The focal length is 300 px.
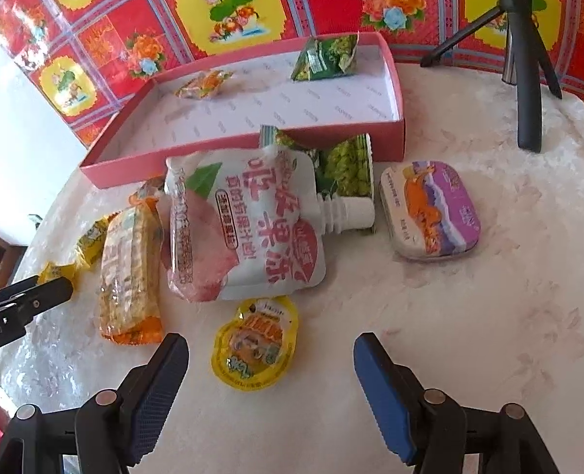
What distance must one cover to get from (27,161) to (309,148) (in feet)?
2.43

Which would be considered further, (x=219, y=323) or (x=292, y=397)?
(x=219, y=323)

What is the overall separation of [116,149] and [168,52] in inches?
5.43

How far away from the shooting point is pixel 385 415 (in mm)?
75

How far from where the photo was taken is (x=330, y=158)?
15.9 cm

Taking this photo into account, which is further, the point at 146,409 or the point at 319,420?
the point at 319,420

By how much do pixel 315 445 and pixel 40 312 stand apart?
192 mm

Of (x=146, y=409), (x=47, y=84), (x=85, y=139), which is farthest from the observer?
(x=85, y=139)

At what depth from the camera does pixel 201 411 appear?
122 millimetres

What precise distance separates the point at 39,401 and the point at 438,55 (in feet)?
1.51

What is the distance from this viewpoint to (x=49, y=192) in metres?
0.60

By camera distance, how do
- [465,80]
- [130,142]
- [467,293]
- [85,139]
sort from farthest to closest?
[85,139]
[130,142]
[465,80]
[467,293]

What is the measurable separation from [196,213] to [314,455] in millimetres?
119

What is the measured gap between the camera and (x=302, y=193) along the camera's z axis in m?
0.14

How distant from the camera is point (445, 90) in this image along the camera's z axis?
0.726 feet

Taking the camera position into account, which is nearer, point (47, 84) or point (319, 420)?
point (319, 420)

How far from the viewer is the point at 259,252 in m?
0.13

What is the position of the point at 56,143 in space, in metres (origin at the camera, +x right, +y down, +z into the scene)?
(-0.468, -0.201, 0.442)

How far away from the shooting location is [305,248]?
13.2cm

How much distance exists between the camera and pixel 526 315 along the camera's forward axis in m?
0.11

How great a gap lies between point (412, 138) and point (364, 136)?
5.2 cm

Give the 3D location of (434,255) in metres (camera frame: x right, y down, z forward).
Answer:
(0.068, 0.008, 0.129)

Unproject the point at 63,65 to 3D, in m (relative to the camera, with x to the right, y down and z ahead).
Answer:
(-0.327, -0.265, 0.288)
